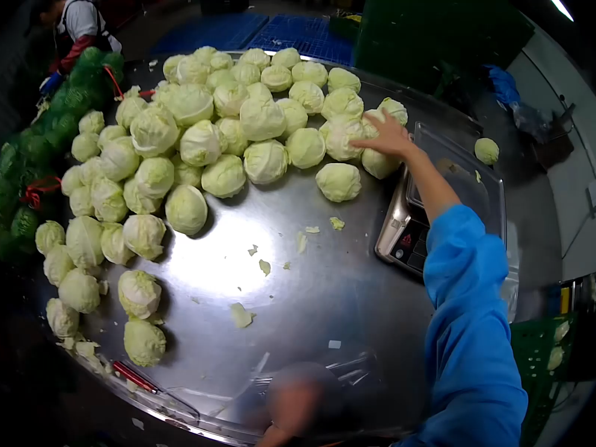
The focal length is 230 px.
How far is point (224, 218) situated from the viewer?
487 millimetres

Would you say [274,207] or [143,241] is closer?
[143,241]

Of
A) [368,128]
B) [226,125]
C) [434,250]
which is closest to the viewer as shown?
[434,250]

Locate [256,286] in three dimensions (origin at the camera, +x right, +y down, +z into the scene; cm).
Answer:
(-8.4, 12.9, 45.4)

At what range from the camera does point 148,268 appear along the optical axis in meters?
0.435

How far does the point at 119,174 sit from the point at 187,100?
20.9cm

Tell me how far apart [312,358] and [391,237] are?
0.981ft

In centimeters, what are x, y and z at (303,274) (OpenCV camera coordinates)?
(1.2, 10.7, 47.5)

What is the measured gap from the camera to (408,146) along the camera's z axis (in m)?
0.346

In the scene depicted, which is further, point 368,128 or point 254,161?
point 368,128

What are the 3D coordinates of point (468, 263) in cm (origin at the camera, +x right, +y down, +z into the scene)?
(19.1, 4.5, 20.1)

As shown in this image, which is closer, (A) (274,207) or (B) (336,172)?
(B) (336,172)

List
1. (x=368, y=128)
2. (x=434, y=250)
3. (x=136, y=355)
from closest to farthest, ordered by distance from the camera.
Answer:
(x=434, y=250) < (x=136, y=355) < (x=368, y=128)

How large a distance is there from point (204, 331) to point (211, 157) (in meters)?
0.357

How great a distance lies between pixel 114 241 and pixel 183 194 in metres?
0.201

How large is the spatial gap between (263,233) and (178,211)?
0.604ft

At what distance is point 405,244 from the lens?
44.9cm

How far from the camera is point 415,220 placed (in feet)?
1.417

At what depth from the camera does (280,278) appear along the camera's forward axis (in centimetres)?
46.6

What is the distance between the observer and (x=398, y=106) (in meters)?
0.547

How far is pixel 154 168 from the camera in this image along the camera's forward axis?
0.350 m

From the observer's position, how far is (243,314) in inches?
16.83

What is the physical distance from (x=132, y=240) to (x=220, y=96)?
353mm
